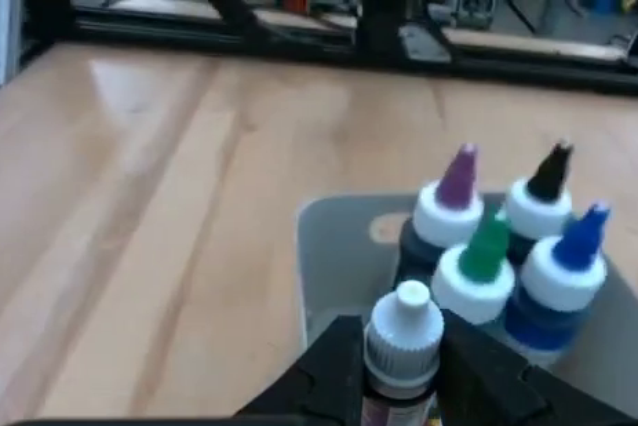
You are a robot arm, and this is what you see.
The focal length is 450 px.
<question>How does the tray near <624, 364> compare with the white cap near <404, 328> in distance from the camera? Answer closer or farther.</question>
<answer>farther</answer>
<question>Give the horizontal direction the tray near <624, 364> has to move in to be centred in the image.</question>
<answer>left</answer>
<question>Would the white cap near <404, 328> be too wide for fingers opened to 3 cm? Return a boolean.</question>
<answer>false</answer>
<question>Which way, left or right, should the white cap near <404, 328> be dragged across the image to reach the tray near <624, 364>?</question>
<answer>right</answer>
